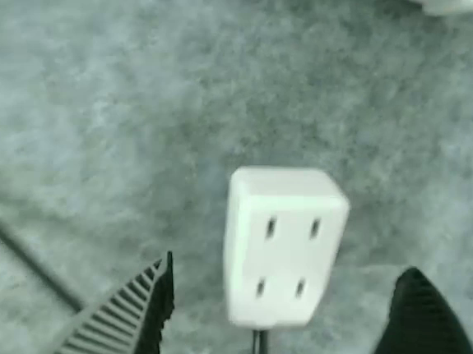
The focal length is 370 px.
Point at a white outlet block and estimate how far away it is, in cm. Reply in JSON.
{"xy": [287, 213], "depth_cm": 9.6}
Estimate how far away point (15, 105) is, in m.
0.104
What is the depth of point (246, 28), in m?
0.100
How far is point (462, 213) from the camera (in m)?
0.126
